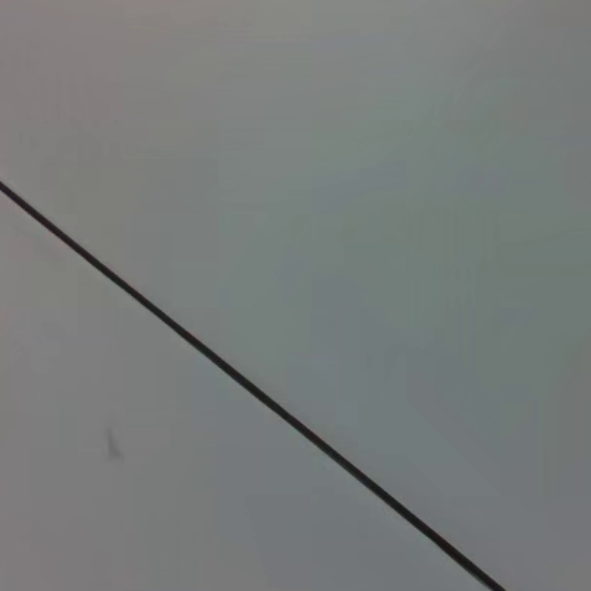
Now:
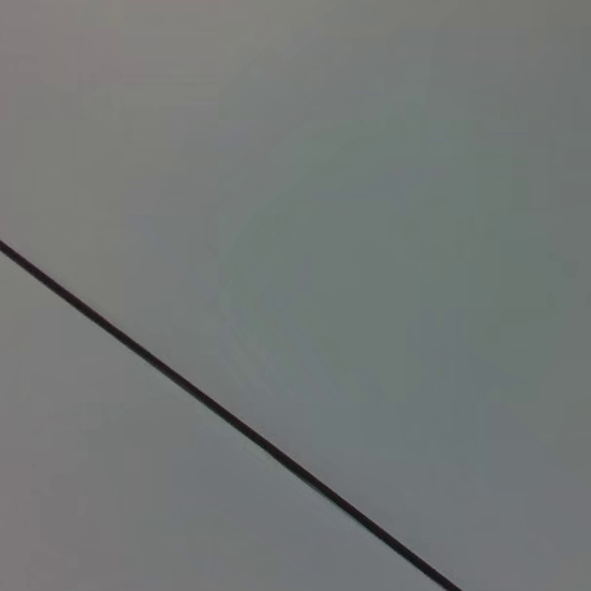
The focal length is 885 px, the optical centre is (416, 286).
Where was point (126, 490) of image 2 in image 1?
[303, 576]
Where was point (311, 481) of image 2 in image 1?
[479, 575]
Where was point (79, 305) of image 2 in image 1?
[259, 395]
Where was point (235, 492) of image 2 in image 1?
[405, 582]
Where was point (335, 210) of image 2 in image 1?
[497, 304]
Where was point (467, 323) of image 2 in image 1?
out of view
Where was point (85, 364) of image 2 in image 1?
[265, 451]
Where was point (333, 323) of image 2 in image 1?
[497, 416]
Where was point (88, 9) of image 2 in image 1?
[267, 118]
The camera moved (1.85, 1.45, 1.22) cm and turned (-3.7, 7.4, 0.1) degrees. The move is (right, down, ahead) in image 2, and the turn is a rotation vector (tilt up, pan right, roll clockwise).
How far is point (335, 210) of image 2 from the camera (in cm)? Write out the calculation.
Match in image 1: (497, 304)
Lens distortion: small
Corrected for the turn = (497, 304) rotated by (3.7, -7.4, -0.1) degrees = (382, 247)
Disparity in x = 382 - 335 = 47 px
Pixels from centre = 382 - 416 = -34 px
Depth = (focal length * move right - pixels from centre * move ahead) / disparity = (885 * 1.85 - (-34) * 1.22) / 47 = (1637.25 - (-41.48)) / 47 = 1678.73 / 47 = 35.7 cm
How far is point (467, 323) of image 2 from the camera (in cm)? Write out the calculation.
Match in image 1: out of view, so can't triangulate
Estimated depth ~ 34.4 cm
